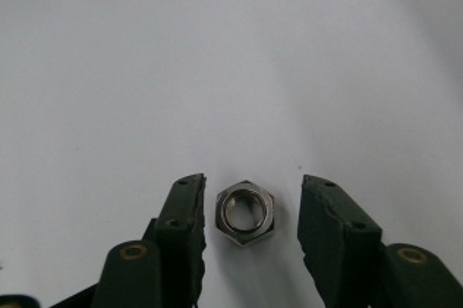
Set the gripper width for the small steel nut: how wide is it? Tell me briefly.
It measures about 19mm.
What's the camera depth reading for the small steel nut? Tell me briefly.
About 116mm from the camera.
